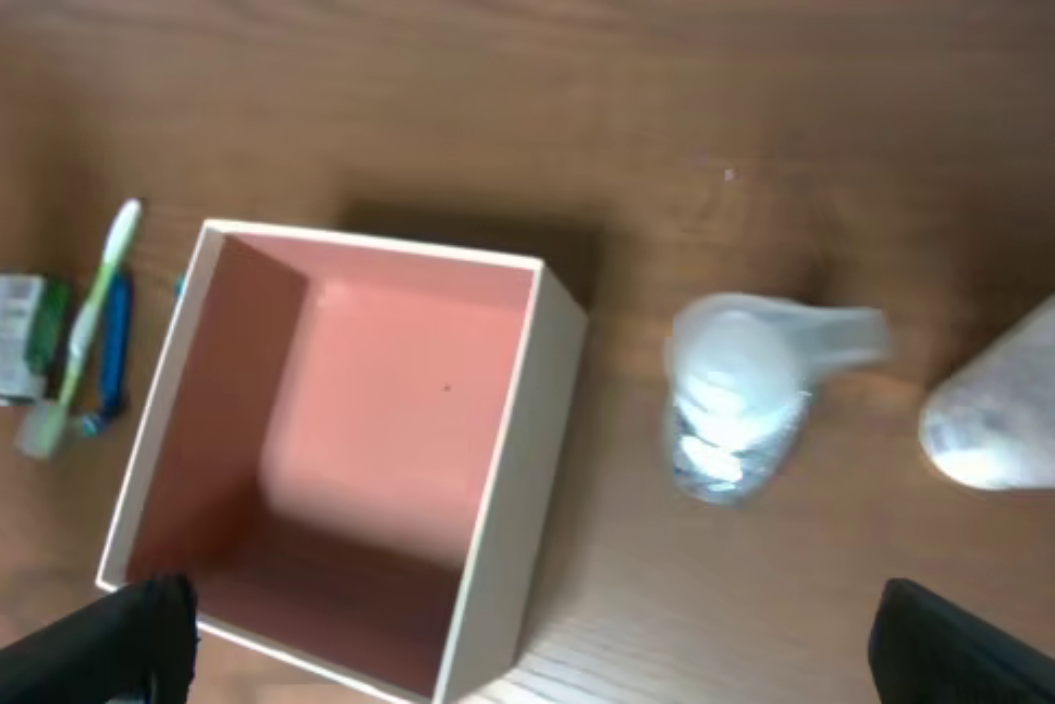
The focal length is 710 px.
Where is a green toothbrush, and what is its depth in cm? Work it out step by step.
Location: (44, 424)
Opposite edges: (30, 454), (140, 213)
Size in pixels = sqrt((140 - 30)**2 + (454 - 213)**2) = 265 px
Actual size ~ 18.5 cm
Distance from the camera = focal length * actual size / size in pixels = 710 * 18.5 / 265 = 49.6 cm
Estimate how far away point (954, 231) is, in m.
0.335
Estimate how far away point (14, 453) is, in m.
0.501
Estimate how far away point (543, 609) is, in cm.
36.2
